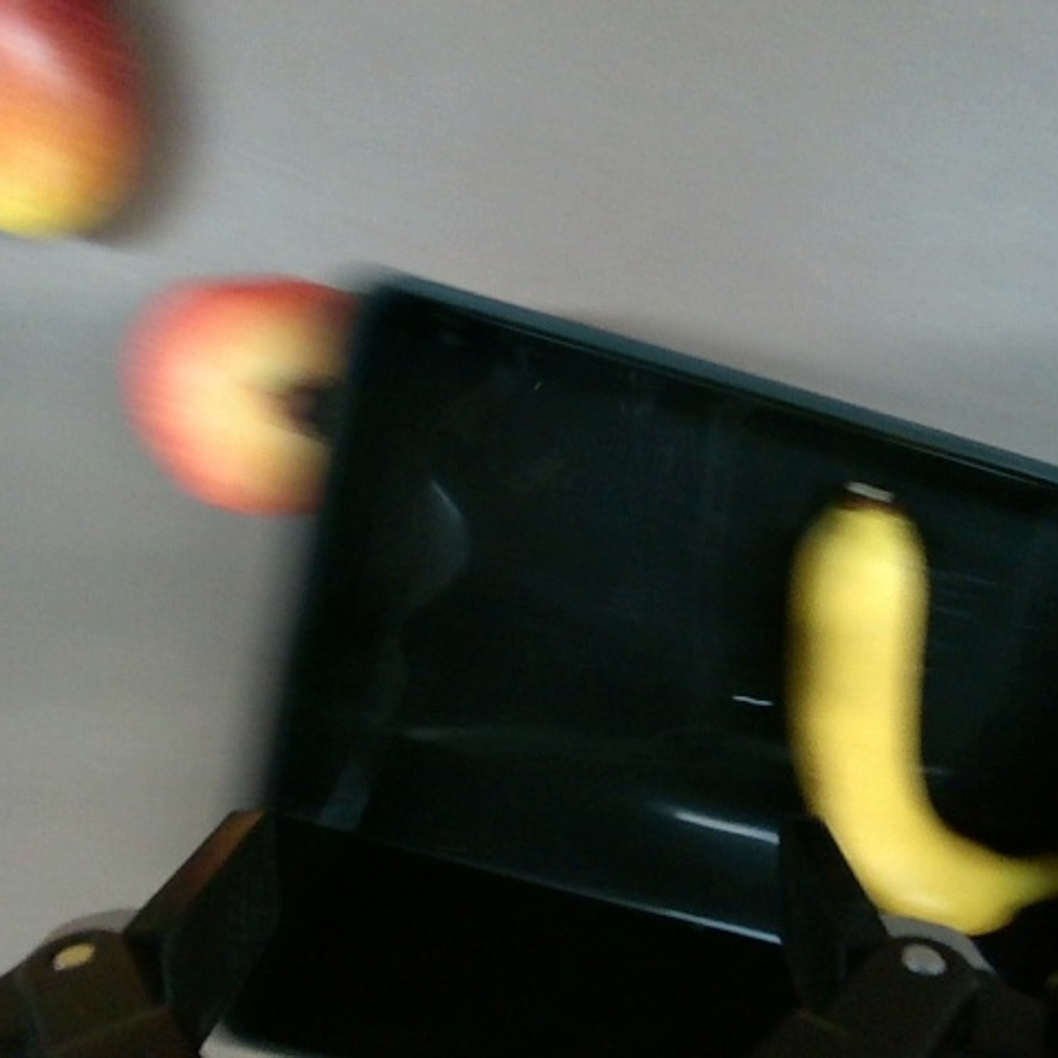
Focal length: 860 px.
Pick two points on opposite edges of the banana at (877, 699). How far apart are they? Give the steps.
Actual size ≈ 17.4 cm
Opposite edges: (801, 542), (989, 930)
Size in pixels = √((989 - 801)² + (930 - 542)²) = 431 px
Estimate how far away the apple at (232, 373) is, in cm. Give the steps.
Actual size ≈ 6.7 cm
Opposite edges: (208, 501), (251, 278)
Size in pixels = √((251 - 208)² + (501 - 278)²) = 227 px
Distance = focal length × actual size / size in pixels = 860 × 6.7 / 227 = 25.4 cm
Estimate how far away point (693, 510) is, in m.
0.318
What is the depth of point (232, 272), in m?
0.299
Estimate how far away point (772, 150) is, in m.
0.282
